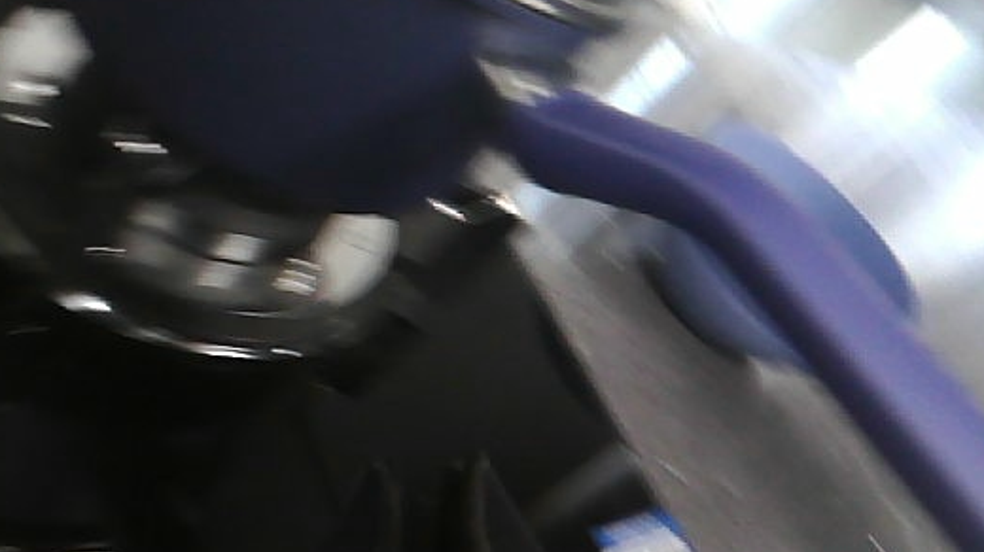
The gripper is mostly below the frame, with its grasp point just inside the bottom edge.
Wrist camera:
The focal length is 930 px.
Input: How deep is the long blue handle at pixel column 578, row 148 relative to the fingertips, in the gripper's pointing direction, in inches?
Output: Approximately 4.6 in.
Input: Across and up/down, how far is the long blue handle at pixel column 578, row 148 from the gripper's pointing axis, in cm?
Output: You'd move 3.7 cm right and 2.1 cm up.
